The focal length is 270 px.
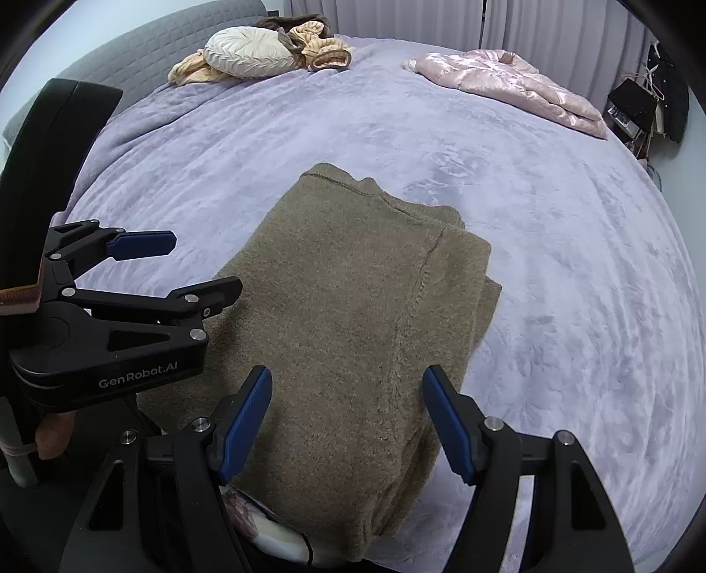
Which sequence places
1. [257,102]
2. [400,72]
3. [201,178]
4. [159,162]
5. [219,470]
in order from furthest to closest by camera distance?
1. [400,72]
2. [257,102]
3. [159,162]
4. [201,178]
5. [219,470]

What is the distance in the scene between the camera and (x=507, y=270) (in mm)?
230

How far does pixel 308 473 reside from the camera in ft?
0.38

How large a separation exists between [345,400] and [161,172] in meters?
0.52

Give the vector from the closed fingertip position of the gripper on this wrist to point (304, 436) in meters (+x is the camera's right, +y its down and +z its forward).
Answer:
(-0.023, 0.034, 0.001)

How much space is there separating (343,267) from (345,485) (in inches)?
5.51

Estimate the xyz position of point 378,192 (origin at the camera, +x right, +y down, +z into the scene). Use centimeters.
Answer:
(3.2, -10.5, 24.5)

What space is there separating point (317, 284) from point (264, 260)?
0.04 m

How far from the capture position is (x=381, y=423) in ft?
0.39

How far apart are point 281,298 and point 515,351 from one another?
0.19 metres

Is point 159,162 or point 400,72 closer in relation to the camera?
point 159,162

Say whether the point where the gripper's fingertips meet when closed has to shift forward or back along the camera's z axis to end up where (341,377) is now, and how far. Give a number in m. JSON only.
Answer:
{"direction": "forward", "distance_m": 0.020}

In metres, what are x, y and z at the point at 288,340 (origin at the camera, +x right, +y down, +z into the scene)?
(-0.035, 0.024, 0.166)

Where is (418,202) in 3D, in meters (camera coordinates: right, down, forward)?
(0.082, -0.111, 0.283)

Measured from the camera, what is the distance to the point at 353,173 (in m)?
0.31

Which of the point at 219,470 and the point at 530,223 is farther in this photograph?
the point at 530,223

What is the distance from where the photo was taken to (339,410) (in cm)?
13.7

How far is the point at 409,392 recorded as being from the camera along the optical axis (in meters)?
0.12

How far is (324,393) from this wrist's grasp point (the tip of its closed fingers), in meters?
0.03

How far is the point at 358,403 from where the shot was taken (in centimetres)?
13.6

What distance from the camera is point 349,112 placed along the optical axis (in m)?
0.42

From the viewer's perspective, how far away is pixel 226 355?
15.7 centimetres

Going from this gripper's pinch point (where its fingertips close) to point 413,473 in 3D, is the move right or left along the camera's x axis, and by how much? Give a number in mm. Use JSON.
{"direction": "right", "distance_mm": 36}

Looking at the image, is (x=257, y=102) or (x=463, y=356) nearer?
(x=463, y=356)

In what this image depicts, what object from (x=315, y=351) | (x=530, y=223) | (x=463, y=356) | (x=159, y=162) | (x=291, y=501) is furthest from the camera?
(x=159, y=162)

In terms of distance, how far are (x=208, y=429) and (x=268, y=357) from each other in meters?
0.09
